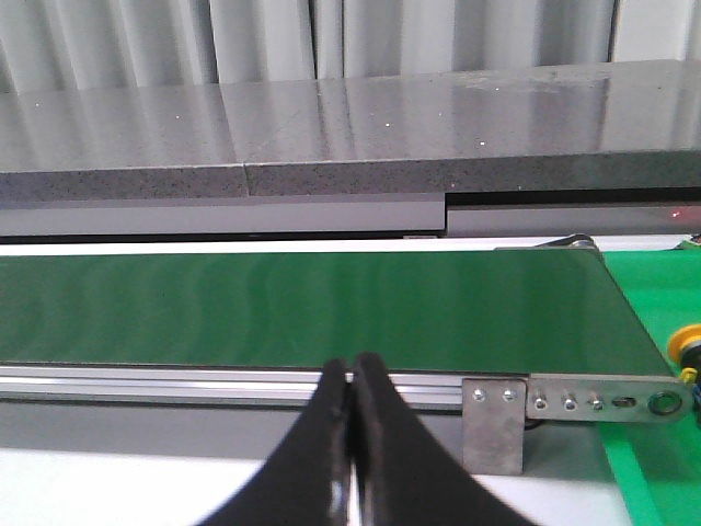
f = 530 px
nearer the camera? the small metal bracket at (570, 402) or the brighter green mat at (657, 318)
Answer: the small metal bracket
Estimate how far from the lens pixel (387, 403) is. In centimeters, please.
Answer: around 9.1 centimeters
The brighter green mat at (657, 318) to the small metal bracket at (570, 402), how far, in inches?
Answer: around 8.1 inches
